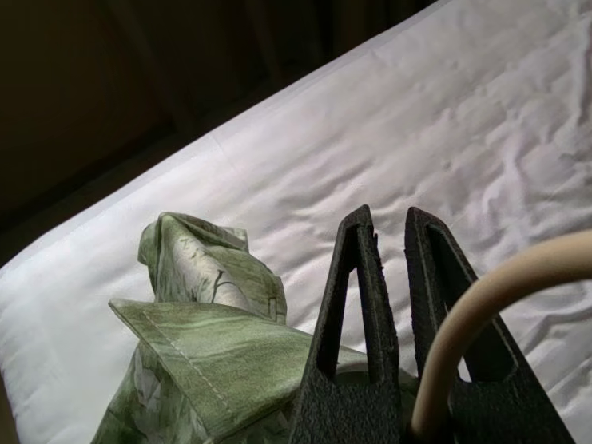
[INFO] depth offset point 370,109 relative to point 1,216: -0.8 m.
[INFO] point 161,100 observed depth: 1.8 m.
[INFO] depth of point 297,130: 0.7 m.
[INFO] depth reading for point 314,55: 1.9 m.
